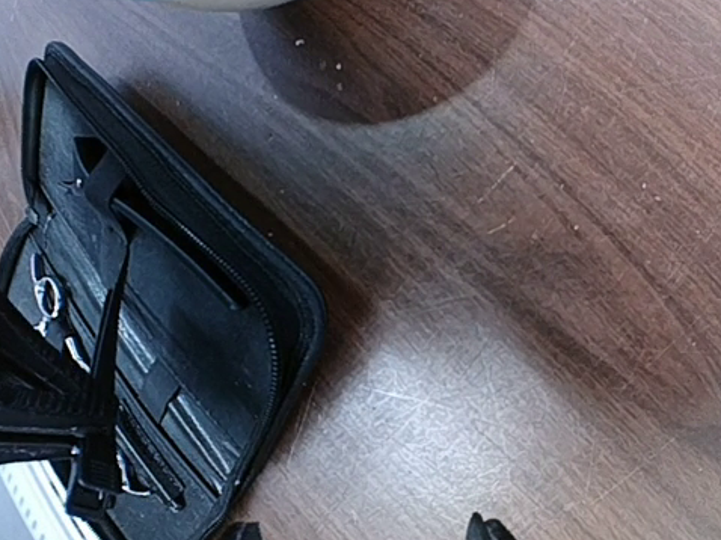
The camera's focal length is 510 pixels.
I want to know how far the spot at pixel (539,448) is from the spot at pixel (404,303).
A: 64 millimeters
B: 140 millimeters
A: 64 millimeters
I want to know how far the spot at pixel (133,98) is from the spot at pixel (180,186).
A: 44 millimeters
B: 79 millimeters
B: 79 millimeters
I want to know how far the spot at pixel (430,507) is from the spot at pixel (700,521).
A: 172 millimeters
B: 92 millimeters
C: 49 millimeters
B: 92 millimeters
Work out whether the spot at pixel (180,186) or the spot at pixel (700,521) is the more distant one.
A: the spot at pixel (700,521)
B: the spot at pixel (180,186)
B: the spot at pixel (180,186)
Estimate the camera's range to the spot at pixel (133,98).
A: 448 millimeters
B: 227 millimeters
B: 227 millimeters
What's the depth to the spot at pixel (404,303)?
A: 85 millimeters
B: 166 millimeters
B: 166 millimeters
